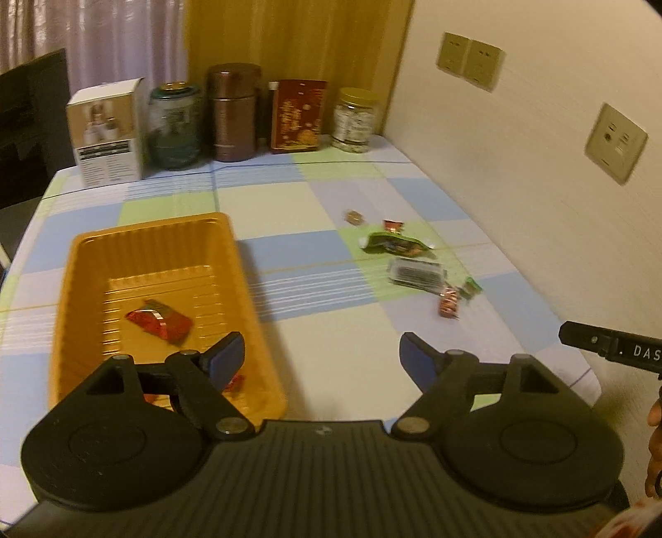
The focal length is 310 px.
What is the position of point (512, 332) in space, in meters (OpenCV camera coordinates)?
(0.275, 0.102, 0.377)

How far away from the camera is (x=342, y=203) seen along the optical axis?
53.7 cm

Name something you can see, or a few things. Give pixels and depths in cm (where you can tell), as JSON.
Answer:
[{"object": "dark chair", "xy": [29, 124]}, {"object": "green jar", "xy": [176, 126], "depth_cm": 49.4}, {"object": "small red packet", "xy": [449, 305], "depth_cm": 38.0}, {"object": "red box", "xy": [298, 116], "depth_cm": 59.1}, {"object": "white box", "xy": [109, 130], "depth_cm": 41.7}, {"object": "grey packet", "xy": [416, 273], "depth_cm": 40.9}]

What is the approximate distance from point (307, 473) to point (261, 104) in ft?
2.16

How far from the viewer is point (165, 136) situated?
49.9 centimetres

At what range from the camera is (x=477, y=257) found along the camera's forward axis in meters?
0.48

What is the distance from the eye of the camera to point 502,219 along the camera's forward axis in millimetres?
500

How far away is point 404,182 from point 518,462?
25.14 inches

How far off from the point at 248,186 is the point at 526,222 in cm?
50.3

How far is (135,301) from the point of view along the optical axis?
334mm

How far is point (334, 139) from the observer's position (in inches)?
27.26

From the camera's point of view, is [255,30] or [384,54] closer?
[255,30]

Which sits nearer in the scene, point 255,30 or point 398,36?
point 255,30

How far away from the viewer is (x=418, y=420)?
62 mm

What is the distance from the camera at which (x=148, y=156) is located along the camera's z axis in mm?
533

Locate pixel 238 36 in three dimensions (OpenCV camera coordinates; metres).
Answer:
(-0.171, -0.463, 0.495)

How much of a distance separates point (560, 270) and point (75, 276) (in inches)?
26.93

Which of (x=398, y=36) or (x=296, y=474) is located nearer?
(x=296, y=474)
